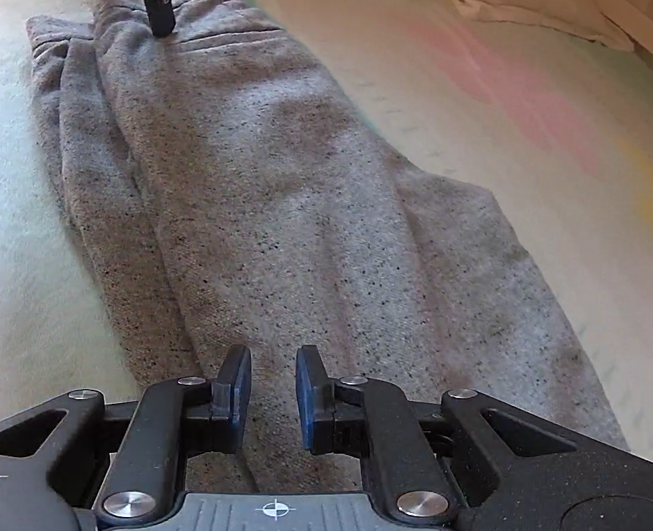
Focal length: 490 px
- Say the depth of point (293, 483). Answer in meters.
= 0.156
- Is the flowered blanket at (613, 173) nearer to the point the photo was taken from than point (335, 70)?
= nope
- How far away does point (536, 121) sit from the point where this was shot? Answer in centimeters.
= 50.8
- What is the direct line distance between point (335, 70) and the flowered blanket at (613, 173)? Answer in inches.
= 13.0
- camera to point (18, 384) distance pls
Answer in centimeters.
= 16.5
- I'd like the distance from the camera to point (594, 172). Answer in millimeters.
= 483
